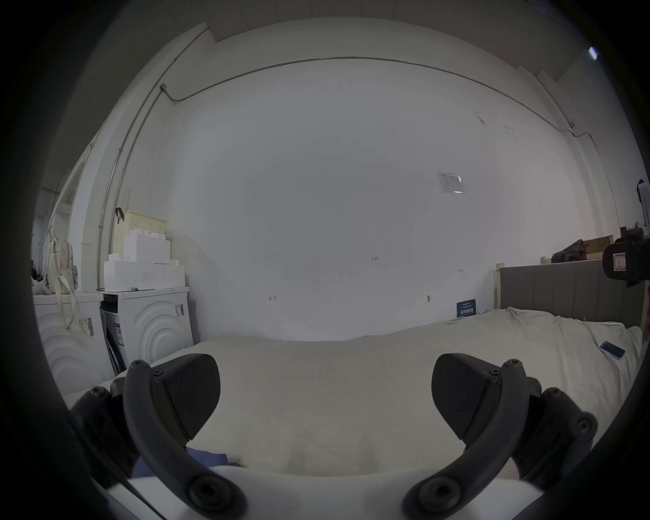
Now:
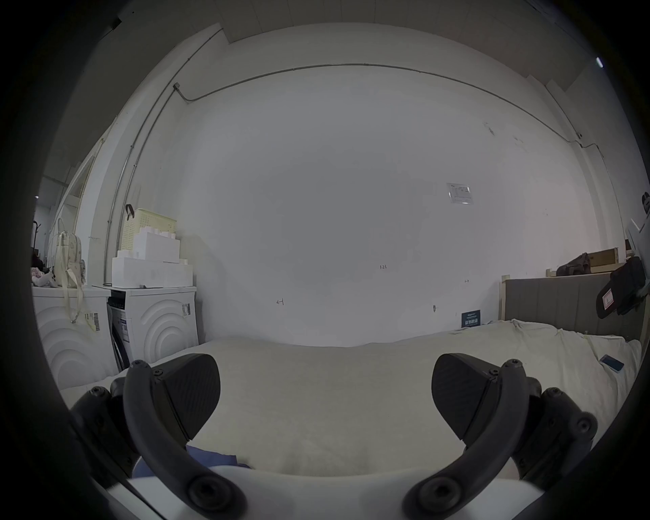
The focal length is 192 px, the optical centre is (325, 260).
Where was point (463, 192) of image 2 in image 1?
[454, 181]
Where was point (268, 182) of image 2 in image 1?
[256, 179]
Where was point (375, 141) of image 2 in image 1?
[363, 133]
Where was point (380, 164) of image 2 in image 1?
[369, 155]
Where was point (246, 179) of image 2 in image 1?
[234, 176]
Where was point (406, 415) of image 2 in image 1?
[401, 408]
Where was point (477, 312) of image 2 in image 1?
[473, 301]
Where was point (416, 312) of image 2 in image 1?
[410, 303]
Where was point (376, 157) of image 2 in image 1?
[364, 149]
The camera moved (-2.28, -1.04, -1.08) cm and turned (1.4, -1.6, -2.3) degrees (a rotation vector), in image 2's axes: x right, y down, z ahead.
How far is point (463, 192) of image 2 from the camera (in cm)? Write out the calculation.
Same point in image 1: (454, 181)
Lens distortion: too large to triangulate
Depth by eye ≈ 112.9 cm
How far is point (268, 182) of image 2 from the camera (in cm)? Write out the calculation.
Same point in image 1: (256, 179)
Lens distortion: too large to triangulate
Depth by eye ≈ 124.2 cm
